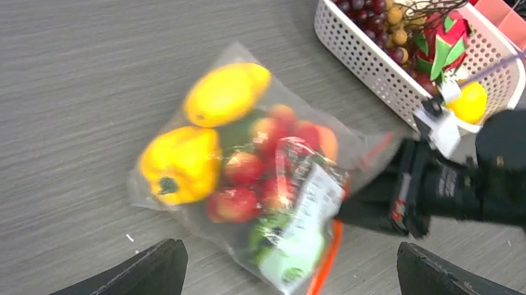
Could you estimate how far the red apple at pixel (244,168) is from the fingertips of the gripper? Reply in plain English.

The gap is 24.0 cm.

